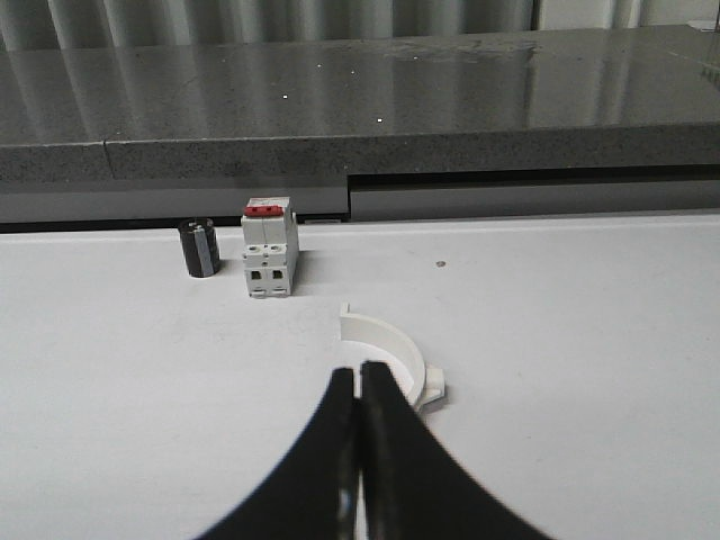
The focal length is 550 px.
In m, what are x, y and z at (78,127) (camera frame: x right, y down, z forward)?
(-0.284, -0.132, 0.571)

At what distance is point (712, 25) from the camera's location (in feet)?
3.18

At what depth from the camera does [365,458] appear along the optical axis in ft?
0.31

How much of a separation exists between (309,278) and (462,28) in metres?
0.75

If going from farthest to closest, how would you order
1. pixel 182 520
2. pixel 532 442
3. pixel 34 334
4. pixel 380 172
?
pixel 380 172 → pixel 34 334 → pixel 532 442 → pixel 182 520

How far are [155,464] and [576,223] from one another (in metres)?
0.43

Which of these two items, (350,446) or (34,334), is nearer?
(350,446)

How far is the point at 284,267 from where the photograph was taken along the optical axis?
447mm

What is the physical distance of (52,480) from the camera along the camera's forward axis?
31.2 centimetres

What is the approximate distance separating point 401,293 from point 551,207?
211mm

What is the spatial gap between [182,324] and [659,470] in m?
0.33

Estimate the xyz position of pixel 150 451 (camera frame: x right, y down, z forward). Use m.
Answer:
(-0.121, 0.114, 0.327)

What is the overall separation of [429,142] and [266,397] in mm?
281

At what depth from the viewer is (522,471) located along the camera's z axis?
11.91 inches

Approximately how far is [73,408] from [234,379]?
10.2 cm

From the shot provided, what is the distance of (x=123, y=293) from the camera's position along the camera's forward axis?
47.9 centimetres

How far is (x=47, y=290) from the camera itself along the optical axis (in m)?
0.48

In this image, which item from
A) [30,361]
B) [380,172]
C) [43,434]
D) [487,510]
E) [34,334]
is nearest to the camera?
[487,510]

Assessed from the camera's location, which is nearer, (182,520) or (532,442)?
(182,520)

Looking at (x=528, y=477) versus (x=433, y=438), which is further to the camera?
(x=528, y=477)

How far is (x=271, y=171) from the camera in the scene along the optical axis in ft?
1.77

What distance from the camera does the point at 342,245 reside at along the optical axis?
1.751 ft

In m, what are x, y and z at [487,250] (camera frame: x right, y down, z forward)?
(0.122, -0.006, 0.514)
